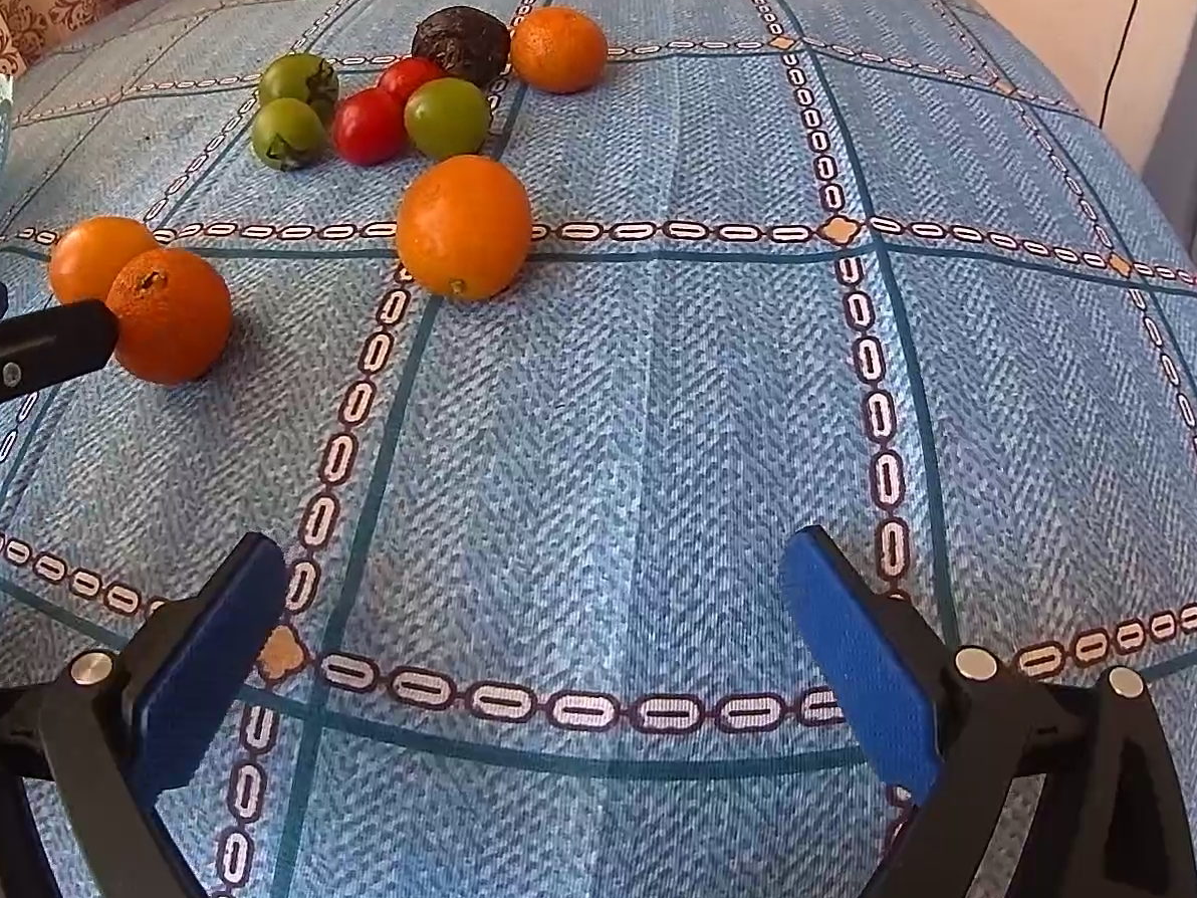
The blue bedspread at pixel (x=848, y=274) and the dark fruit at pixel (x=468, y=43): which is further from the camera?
dark fruit
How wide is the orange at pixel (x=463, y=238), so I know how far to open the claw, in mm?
35
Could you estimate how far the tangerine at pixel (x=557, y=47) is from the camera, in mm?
214
